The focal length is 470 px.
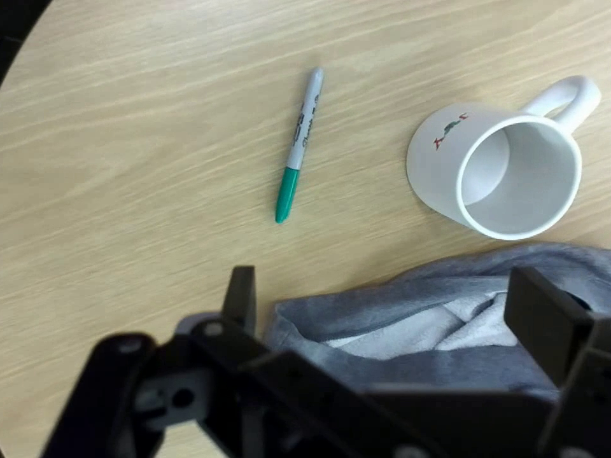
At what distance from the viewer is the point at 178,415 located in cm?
11.4

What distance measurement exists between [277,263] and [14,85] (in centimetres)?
26.4

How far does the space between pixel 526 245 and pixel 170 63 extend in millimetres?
360

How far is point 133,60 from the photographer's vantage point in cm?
37.0

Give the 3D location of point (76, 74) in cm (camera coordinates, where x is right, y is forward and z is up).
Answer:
(-18.3, 36.9, 12.4)

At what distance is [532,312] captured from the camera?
14.6 cm

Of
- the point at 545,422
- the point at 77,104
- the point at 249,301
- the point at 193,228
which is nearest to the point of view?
the point at 545,422

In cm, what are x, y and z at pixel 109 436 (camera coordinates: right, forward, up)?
(-3.4, 8.1, -3.6)

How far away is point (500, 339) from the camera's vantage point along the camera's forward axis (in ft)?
1.538

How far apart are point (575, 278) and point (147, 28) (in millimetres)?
419

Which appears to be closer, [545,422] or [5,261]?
[545,422]

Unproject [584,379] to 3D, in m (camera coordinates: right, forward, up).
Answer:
(0.054, 0.092, -0.029)

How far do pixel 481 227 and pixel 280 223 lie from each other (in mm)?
173

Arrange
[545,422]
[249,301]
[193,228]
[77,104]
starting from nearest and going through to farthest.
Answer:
[545,422], [249,301], [77,104], [193,228]

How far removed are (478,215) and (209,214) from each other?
0.234m

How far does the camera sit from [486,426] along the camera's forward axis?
0.286ft

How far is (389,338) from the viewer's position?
1.539 ft

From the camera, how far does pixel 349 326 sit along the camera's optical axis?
1.495 ft

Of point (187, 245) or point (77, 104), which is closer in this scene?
point (77, 104)

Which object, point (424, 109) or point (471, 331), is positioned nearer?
point (424, 109)

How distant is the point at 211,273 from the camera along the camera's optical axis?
1.436 feet

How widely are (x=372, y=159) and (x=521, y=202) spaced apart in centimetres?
12.6

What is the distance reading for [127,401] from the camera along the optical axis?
0.090m
